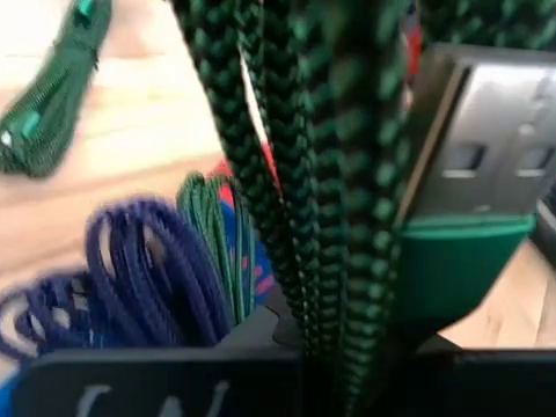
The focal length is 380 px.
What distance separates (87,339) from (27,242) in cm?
5.8

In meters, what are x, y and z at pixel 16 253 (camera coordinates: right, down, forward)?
(-0.111, 0.019, 0.158)

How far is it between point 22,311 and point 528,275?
1.703ft

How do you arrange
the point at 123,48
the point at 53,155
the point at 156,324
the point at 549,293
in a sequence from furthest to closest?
the point at 549,293 > the point at 123,48 > the point at 53,155 > the point at 156,324

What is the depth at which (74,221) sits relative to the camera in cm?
17.8

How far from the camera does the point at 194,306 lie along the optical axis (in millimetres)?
144

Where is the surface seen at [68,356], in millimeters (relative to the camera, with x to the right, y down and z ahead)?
(-20, 14, 35)

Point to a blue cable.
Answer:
(127, 278)

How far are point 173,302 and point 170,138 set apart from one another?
12.9cm

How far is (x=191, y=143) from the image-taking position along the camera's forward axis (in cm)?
25.0

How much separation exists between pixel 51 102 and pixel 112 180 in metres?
0.050

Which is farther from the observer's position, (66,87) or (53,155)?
(66,87)

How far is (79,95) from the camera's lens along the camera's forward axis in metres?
0.211

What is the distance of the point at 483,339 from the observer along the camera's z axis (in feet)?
1.078

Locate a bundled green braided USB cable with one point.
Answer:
(312, 174)

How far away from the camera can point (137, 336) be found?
136mm

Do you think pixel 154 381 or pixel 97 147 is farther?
pixel 97 147

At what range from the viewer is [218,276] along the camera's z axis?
15.3 cm

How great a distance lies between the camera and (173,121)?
0.821ft
